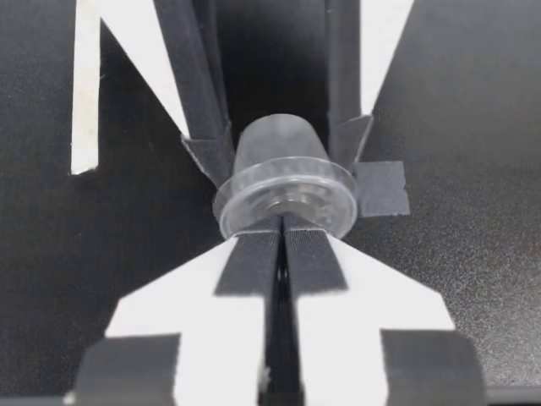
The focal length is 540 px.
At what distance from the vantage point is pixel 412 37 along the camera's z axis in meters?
0.219

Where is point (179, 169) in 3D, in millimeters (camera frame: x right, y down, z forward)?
(-38, -11, 193)

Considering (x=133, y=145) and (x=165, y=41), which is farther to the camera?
(x=133, y=145)

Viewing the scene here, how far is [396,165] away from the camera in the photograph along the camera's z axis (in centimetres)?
20.2

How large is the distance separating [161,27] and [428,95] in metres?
0.122

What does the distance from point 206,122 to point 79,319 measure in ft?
0.262

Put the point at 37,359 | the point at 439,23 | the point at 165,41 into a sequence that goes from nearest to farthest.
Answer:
the point at 165,41
the point at 37,359
the point at 439,23

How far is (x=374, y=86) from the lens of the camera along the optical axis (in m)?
0.137

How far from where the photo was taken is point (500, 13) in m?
0.227

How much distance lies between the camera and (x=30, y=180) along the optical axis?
7.35 inches

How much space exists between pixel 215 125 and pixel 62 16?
0.100 m

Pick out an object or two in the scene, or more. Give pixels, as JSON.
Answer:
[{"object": "lid", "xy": [286, 189]}]

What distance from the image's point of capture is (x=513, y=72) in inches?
8.62

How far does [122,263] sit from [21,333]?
38mm

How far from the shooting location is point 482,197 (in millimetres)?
202

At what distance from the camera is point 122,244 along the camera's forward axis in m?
0.183

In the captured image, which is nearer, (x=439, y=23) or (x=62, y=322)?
(x=62, y=322)

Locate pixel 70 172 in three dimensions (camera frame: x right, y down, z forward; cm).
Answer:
(-7.6, -1.0, 18.9)
